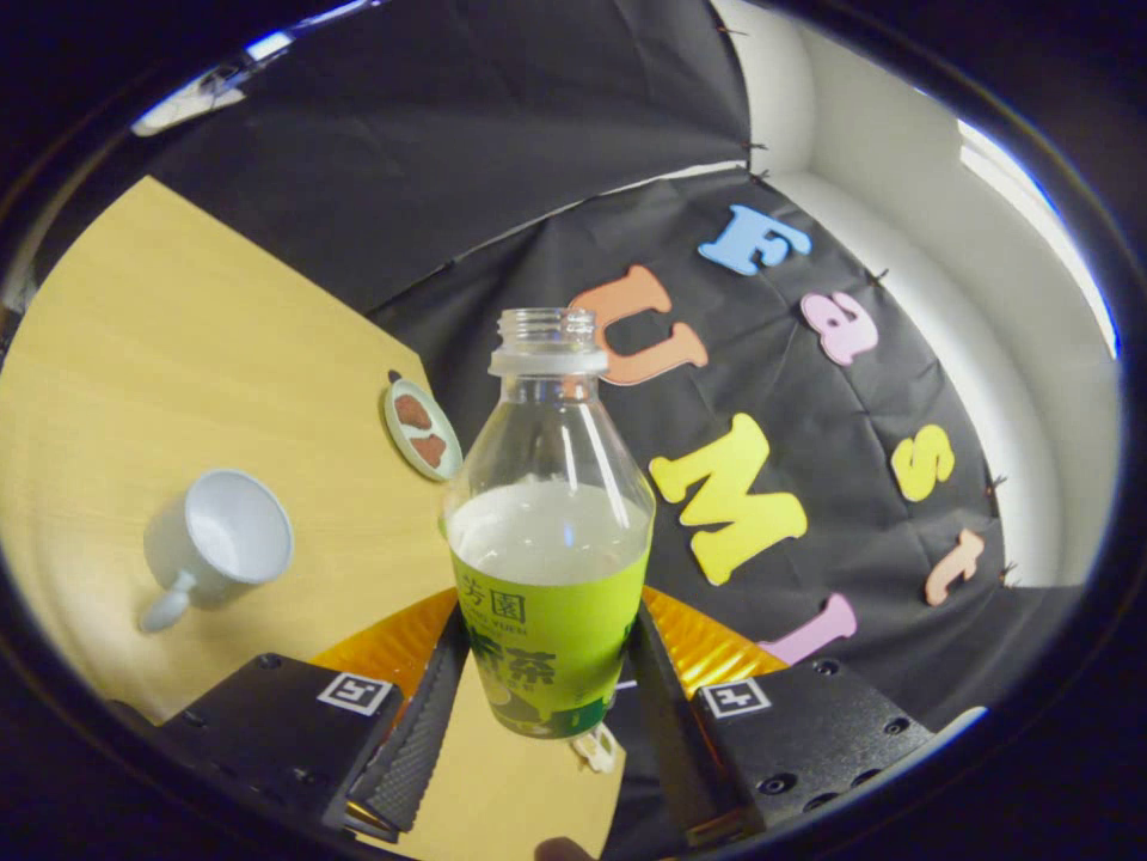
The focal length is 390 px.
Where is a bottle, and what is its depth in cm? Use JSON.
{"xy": [547, 500], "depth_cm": 9.6}
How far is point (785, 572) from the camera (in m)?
0.668
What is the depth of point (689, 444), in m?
0.764
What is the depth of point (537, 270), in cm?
85.7
